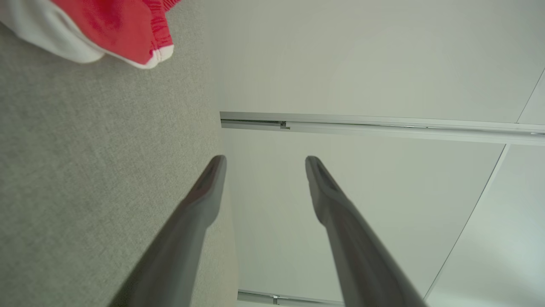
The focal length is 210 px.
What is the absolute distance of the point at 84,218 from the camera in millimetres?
133

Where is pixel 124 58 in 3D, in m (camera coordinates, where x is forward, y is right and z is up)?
(0.123, -0.089, 0.055)

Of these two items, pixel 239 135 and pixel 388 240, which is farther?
pixel 388 240

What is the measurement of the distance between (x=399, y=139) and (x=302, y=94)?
383 millimetres

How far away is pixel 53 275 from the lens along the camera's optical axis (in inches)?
4.53

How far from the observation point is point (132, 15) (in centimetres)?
11.3

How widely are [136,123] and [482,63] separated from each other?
0.88 meters

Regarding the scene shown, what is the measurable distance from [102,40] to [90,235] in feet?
0.41

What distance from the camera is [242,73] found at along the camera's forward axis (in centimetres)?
66.7

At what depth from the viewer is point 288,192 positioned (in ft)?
2.87

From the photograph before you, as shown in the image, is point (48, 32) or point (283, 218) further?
point (283, 218)

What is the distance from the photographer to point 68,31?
9.3cm

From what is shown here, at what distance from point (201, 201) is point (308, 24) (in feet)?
2.12

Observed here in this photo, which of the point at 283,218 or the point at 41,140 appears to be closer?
the point at 41,140

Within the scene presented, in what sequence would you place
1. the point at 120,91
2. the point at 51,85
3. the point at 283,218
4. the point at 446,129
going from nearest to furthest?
the point at 51,85
the point at 120,91
the point at 446,129
the point at 283,218

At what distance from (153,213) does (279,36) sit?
1.908 feet

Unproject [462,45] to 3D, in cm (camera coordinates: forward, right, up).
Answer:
(57.2, 55.0, 29.8)

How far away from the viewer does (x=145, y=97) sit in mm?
184

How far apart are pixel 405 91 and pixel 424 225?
63.3cm

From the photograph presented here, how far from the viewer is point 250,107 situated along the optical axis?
2.361 ft

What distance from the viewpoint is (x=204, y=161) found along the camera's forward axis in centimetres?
31.8

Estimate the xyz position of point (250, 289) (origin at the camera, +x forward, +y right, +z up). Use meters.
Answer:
(1.241, -0.124, -0.845)

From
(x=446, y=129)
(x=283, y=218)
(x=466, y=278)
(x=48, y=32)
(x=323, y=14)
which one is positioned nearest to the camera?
(x=48, y=32)
